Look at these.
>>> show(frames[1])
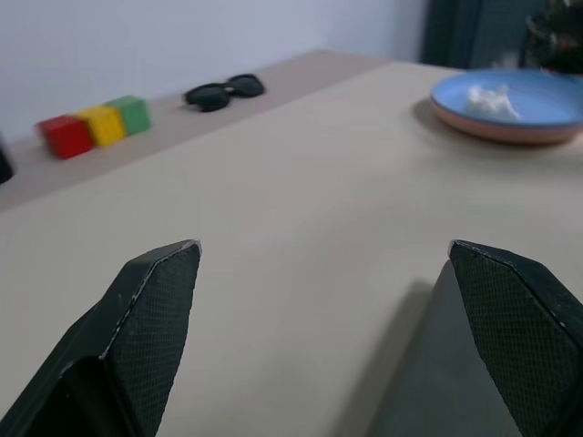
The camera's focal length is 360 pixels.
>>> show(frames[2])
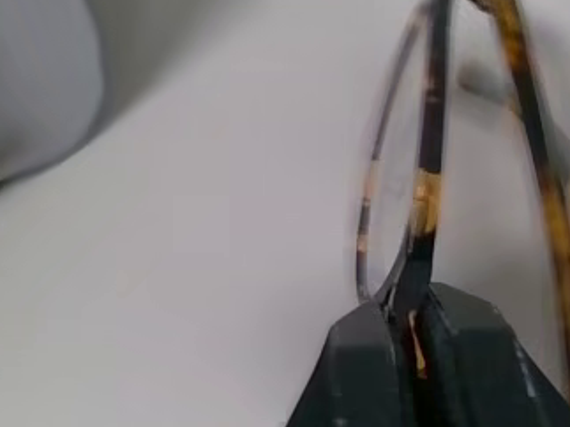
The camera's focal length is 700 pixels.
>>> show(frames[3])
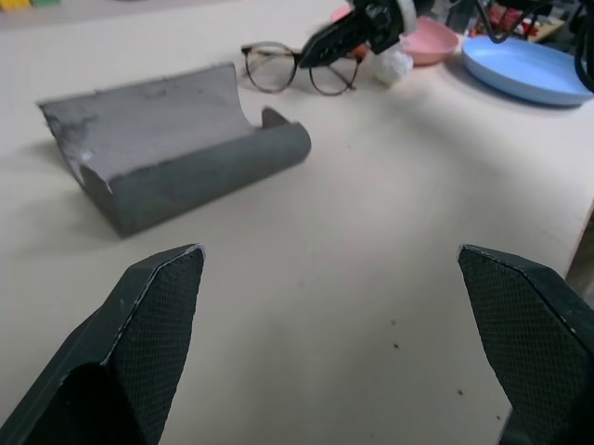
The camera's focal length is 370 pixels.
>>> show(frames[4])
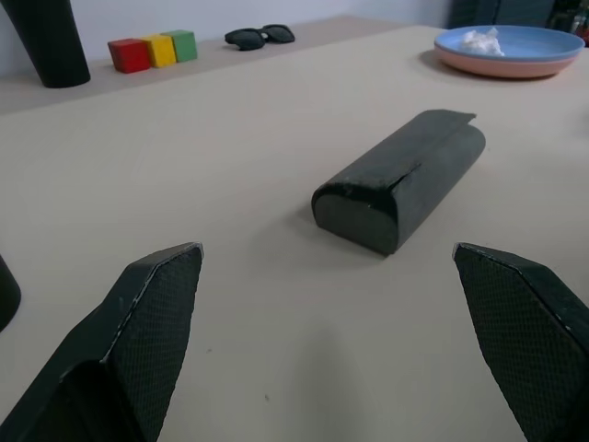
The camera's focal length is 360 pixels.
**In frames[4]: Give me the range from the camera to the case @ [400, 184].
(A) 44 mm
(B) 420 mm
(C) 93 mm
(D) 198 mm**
D

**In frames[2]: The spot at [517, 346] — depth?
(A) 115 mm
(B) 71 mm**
B

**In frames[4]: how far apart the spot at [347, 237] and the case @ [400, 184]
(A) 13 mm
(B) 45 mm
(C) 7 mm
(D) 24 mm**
B

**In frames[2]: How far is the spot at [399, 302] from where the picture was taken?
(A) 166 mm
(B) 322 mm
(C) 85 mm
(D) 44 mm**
C

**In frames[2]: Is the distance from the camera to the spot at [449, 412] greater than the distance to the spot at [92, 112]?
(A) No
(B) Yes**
A

